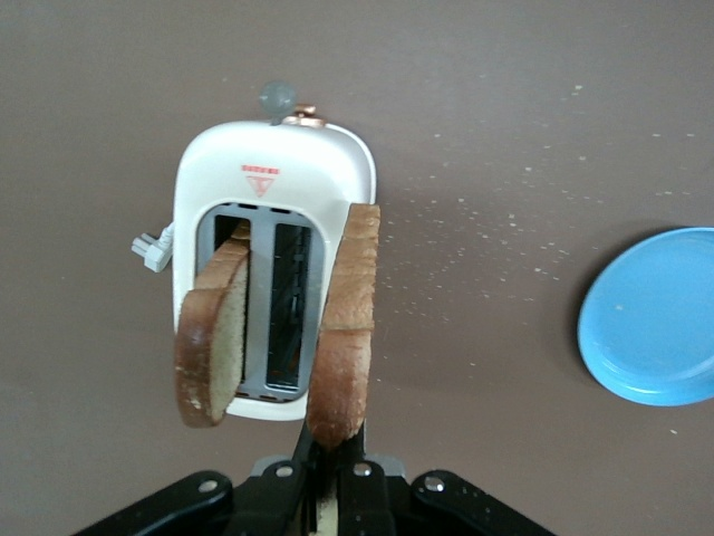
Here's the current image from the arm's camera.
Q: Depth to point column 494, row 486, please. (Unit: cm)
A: 54.3 cm.
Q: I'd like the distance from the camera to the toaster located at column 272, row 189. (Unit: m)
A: 0.275 m.
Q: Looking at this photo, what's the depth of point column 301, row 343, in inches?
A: 12.5 in.
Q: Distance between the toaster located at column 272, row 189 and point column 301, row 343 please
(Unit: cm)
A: 11.4 cm.
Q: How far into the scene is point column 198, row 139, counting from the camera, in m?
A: 0.275 m.
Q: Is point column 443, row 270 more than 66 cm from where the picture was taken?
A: No.
